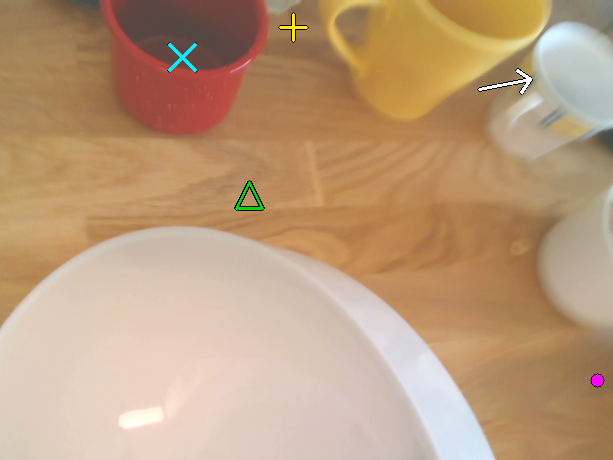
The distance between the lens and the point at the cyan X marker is 0.39 m.
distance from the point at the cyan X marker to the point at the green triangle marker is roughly 0.10 m
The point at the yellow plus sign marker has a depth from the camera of 0.44 m.
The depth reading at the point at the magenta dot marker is 0.40 m.
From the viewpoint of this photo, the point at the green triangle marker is 0.37 m away.
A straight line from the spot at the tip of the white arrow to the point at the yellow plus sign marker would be 0.17 m long.
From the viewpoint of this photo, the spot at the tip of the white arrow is 0.40 m away.
